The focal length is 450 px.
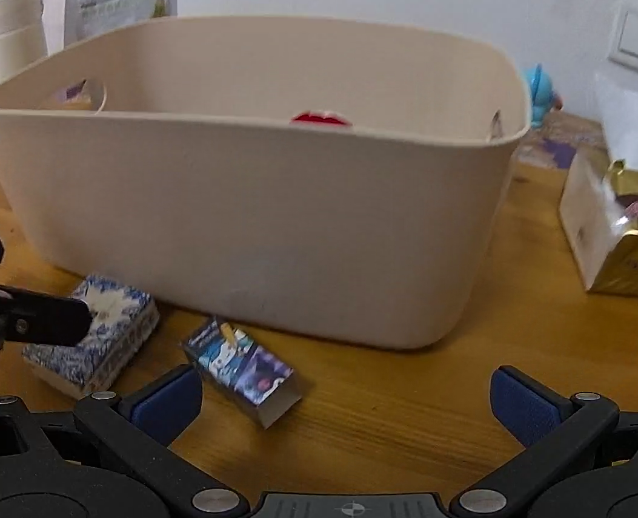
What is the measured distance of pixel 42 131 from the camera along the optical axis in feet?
0.529

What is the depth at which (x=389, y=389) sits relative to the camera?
19.7 cm

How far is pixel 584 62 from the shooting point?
0.453 meters

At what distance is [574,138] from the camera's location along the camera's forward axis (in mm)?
425

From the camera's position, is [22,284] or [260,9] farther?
[260,9]

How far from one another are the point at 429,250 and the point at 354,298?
1.57 inches

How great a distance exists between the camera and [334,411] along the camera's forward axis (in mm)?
189

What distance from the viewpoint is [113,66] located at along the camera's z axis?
1.004 ft

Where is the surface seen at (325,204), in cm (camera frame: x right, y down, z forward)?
(0.2, -1.8, 15.2)

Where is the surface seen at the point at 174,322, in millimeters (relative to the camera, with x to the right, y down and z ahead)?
(-75, 33, 226)

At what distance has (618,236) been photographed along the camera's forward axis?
21.4 cm

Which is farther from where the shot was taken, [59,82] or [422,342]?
[59,82]

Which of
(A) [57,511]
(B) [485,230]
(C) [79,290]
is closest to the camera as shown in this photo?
(A) [57,511]

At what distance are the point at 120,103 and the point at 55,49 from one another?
42.0 centimetres

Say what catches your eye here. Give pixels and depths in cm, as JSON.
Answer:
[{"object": "small dark box", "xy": [243, 364], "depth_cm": 18.0}]

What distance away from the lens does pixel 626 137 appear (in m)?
0.249

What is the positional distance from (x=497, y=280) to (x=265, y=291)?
5.55 inches

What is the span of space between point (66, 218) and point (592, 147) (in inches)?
12.82
